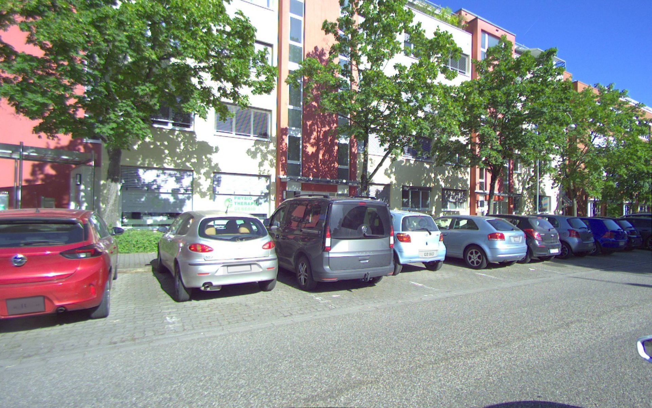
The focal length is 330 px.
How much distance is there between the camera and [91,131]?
10.6m

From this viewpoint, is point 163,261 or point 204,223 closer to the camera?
point 204,223

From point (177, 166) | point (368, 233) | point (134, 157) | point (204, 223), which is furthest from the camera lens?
point (177, 166)

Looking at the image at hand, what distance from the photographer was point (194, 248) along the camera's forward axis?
5152mm

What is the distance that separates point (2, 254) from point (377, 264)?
540 cm

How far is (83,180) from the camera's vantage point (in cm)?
1497

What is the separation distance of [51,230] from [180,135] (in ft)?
40.4

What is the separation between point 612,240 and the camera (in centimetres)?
1268

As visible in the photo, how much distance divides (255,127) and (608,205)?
40.6 metres

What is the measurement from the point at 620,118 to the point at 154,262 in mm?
28402

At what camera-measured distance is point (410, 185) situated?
23.2 metres

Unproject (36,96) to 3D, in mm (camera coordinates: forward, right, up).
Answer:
(9564, -8338, 3028)

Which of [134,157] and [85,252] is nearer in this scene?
[85,252]

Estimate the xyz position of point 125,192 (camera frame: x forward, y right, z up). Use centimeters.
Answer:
(1468, -893, 57)

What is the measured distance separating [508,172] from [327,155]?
58.1 feet

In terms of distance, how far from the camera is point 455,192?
1012 inches

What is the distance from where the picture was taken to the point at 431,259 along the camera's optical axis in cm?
880

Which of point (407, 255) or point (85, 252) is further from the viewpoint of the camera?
point (407, 255)

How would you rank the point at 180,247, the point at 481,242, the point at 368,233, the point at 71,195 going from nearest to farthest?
the point at 180,247 < the point at 368,233 < the point at 481,242 < the point at 71,195

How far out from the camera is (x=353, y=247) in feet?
20.3

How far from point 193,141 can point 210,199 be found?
2750 mm

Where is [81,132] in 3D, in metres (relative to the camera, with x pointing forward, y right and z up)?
(10.43, -7.69, 2.22)

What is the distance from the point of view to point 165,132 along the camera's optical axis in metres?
15.2
